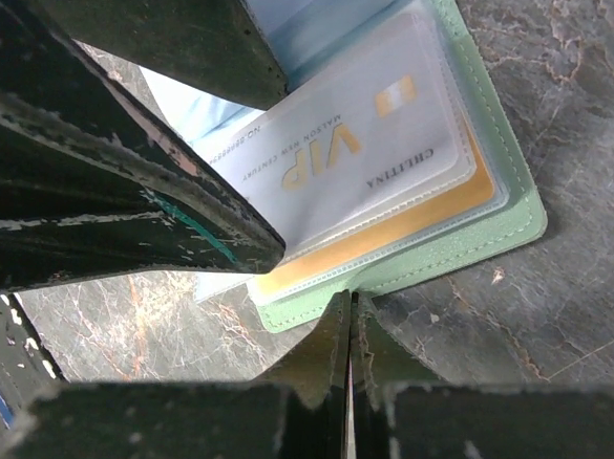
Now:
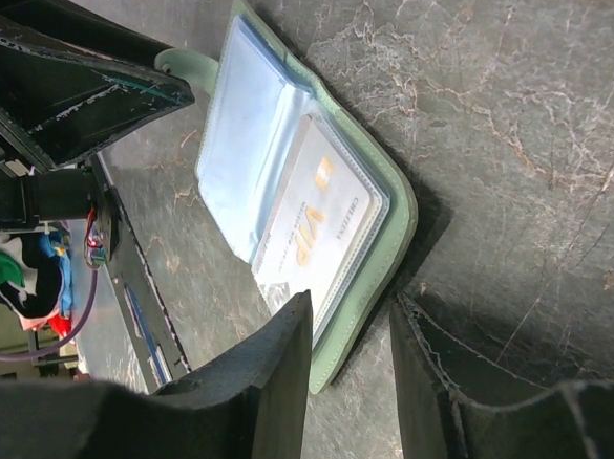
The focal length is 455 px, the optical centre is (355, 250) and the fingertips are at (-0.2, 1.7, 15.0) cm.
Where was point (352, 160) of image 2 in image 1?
[456, 105]
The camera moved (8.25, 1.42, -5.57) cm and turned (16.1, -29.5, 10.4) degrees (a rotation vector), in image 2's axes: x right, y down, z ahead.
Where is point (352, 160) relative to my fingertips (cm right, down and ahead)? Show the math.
Same point in image 1: (456, 105)
Lens distortion: small
With the camera's turn undone = (456, 105) rotated by (-16.1, 29.5, -10.4) degrees = (720, 175)
Parallax in x = 720 - 352 = 368 px
Pixels from centre = 720 - 355 = 365 px
Depth = (focal length * move right - pixels from centre * move ahead) / parallax = (455 * 8.25 - 365 * (-5.57)) / 368 = (3753.75 - (-2033.05)) / 368 = 5786.8 / 368 = 15.7 cm
Right of the camera = (x - centre x) * depth / focal length = (352 - 355) * 15.7 / 455 = -0.1 cm
Down from the camera = (y - centre y) * depth / focal length = (160 - 250) * 15.7 / 455 = -3.1 cm
Offset = (right, down, depth) - fingertips = (-0.1, -3.1, 15.7) - (-0.2, 1.7, 15.0) = (0.1, -4.8, 0.7) cm
If I closed now, would that point be between the fingertips? no
